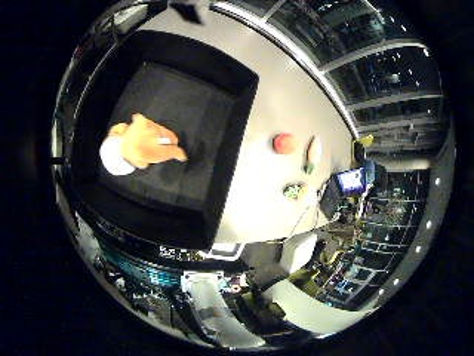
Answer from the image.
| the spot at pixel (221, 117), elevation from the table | 0.0 centimeters |
